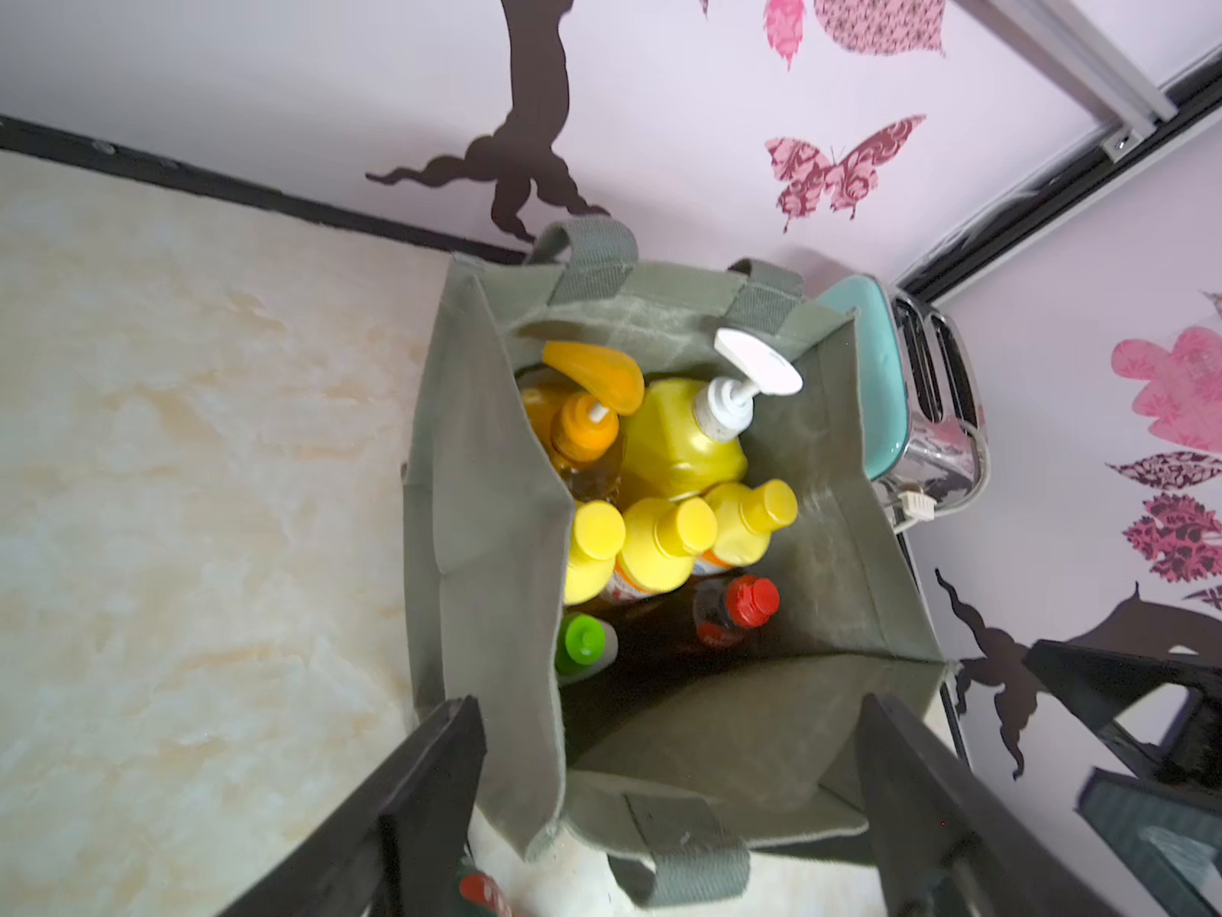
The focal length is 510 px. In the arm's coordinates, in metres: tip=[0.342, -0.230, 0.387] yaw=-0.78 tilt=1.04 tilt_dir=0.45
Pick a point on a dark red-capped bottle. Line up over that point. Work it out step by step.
Dark red-capped bottle: at (712, 613)
Where the gripper would land: (493, 728)
Error right in the image ≈ 0.153 m
Error up in the image ≈ 0.064 m
Image right, in the arm's axes = (cos(yaw), sin(yaw)) = (cos(-0.78), sin(-0.78)) = (0.711, -0.703)
Image up, in the arm's axes = (-sin(yaw), cos(yaw)) = (0.703, 0.711)
Move = error right × image right + error up × image up = 0.153 × (0.711, -0.703) + 0.064 × (0.703, 0.711) = (0.154, -0.062) m
Goal = tip + move = (0.342, -0.230) + (0.154, -0.062) = (0.496, -0.292) m
Distance to move = √(0.154² + (-0.062)²) = 0.166 m
Lined up before the move (within 0.02 m)? 0.166 ≥ 0.02, so no
